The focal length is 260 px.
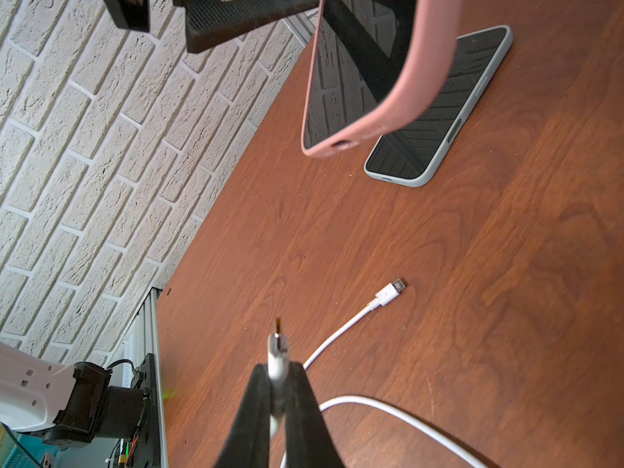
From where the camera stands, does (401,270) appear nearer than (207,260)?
Yes

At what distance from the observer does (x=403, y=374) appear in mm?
194

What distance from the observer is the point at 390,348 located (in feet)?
0.680

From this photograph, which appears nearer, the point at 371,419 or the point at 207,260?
the point at 371,419

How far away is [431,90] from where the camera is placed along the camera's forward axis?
65mm

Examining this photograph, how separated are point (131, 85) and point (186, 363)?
0.504 meters

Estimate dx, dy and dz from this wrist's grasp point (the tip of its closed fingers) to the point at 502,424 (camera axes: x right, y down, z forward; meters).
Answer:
(0.111, 0.045, 0.059)

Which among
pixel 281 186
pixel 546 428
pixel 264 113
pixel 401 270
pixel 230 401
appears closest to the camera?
pixel 546 428

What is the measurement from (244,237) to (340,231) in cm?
20.1

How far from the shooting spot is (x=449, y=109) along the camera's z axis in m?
0.253

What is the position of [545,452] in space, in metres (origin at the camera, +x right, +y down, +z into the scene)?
(0.110, 0.097, 0.141)

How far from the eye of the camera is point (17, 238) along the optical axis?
462 mm

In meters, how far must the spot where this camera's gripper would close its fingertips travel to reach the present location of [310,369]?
0.163

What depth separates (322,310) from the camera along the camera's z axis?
263 mm

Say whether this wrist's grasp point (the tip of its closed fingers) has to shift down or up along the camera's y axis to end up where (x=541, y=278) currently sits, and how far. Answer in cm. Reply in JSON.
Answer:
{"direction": "up", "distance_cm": 2.5}

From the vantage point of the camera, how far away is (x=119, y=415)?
1.190ft

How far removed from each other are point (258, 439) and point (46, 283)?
0.729m

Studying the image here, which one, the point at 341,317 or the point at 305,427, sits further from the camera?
the point at 341,317

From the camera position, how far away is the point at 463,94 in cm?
24.9

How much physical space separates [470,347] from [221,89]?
627 millimetres

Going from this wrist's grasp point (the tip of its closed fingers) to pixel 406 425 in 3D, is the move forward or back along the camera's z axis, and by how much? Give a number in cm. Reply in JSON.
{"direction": "forward", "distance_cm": 8.5}

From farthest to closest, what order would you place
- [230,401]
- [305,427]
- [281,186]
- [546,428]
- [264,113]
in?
[264,113] > [281,186] > [230,401] > [546,428] > [305,427]

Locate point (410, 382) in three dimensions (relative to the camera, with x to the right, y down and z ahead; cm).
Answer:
(6.6, 9.4, 19.0)

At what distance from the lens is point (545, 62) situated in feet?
0.734

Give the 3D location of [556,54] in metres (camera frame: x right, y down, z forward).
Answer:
(0.183, -0.127, 0.221)

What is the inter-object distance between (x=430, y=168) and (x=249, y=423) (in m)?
0.232

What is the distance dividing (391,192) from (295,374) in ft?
0.705
